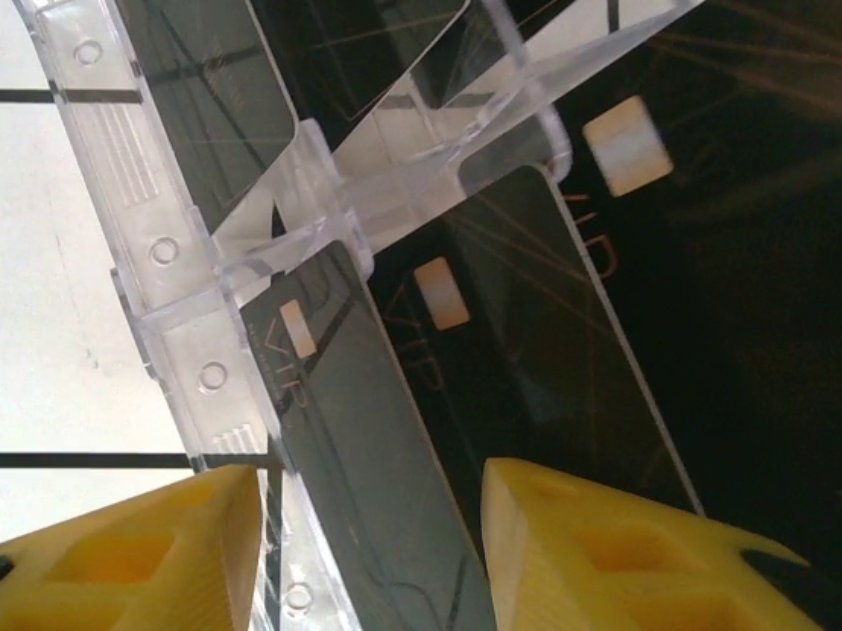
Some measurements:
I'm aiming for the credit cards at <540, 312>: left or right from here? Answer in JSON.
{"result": "right"}

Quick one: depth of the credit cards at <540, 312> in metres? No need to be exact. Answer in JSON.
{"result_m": 0.09}

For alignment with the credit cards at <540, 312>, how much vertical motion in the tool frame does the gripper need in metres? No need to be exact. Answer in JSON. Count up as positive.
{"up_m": 0.03}

